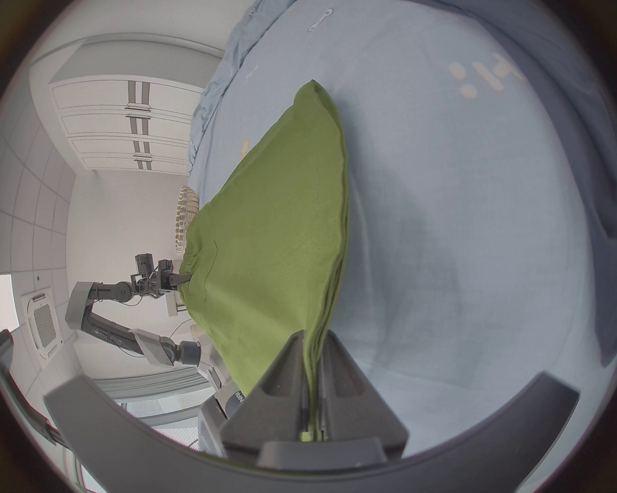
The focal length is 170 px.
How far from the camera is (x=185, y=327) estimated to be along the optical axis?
9.026 ft

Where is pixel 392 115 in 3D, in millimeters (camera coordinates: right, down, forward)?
(54, -83, 81)

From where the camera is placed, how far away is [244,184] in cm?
18.3

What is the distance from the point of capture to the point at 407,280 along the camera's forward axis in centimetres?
8.2

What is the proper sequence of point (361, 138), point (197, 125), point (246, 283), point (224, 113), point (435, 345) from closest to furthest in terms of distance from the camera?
point (435, 345)
point (361, 138)
point (246, 283)
point (224, 113)
point (197, 125)

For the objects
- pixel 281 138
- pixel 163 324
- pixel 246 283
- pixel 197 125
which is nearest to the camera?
pixel 281 138

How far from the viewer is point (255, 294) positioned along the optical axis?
158 millimetres

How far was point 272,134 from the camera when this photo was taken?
0.147 metres

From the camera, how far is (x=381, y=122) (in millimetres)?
87

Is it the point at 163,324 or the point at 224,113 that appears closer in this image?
the point at 224,113

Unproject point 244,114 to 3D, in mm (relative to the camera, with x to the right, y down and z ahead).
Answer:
(-125, -261, 262)

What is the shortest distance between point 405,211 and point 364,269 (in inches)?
1.66

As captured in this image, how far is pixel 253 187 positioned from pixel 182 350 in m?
0.545

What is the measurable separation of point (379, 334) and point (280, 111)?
0.820 feet

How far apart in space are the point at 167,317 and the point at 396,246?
12.973 feet

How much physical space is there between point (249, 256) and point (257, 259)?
18 mm

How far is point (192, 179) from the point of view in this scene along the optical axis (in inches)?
33.74

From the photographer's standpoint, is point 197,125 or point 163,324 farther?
point 163,324

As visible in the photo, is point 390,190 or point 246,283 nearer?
point 390,190

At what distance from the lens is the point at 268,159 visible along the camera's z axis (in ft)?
0.495

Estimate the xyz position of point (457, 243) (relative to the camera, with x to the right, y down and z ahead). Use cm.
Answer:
(7.2, -0.2, 6.3)

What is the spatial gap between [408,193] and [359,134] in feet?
0.184

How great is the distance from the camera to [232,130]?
30.6 cm
